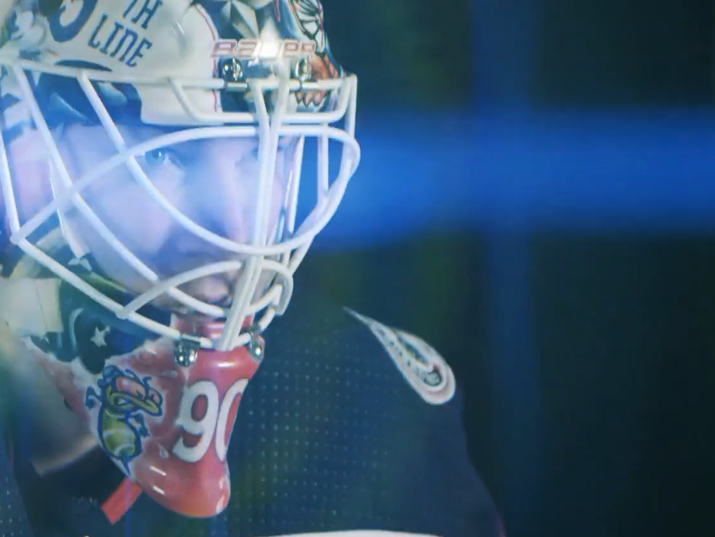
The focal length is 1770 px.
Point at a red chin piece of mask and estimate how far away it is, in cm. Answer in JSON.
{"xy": [169, 418], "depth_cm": 107.2}
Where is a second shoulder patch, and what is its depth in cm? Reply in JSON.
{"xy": [414, 361], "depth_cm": 129.5}
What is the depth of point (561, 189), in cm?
135.2
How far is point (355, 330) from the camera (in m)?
1.275
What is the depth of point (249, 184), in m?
1.055
